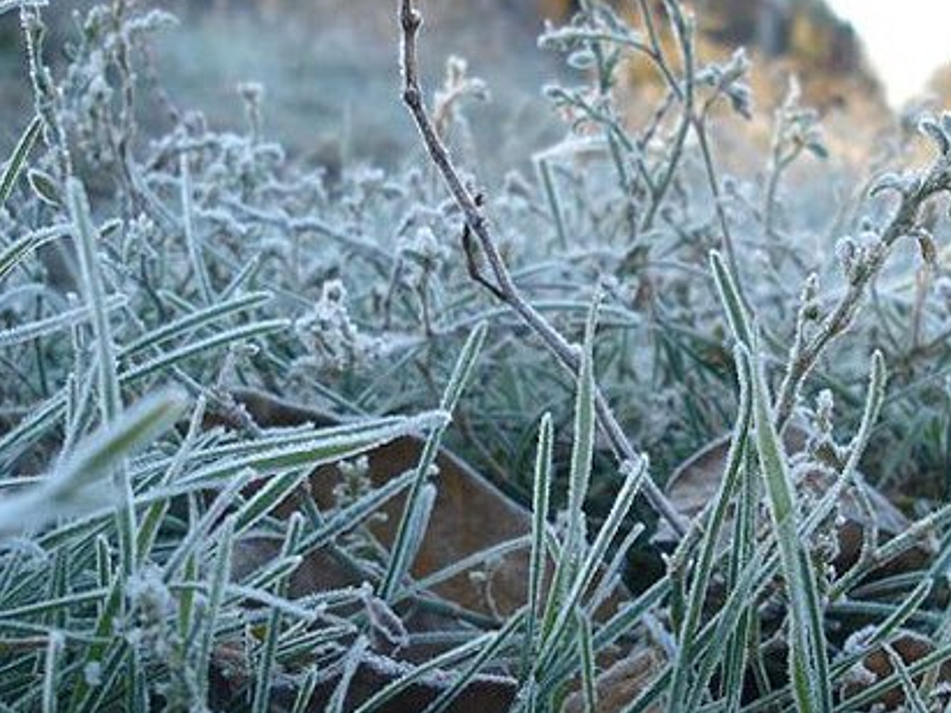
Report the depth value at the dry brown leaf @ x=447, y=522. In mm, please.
535 mm
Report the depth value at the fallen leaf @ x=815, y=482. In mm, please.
509 mm
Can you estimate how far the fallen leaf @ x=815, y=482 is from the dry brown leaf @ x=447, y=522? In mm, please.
89 mm
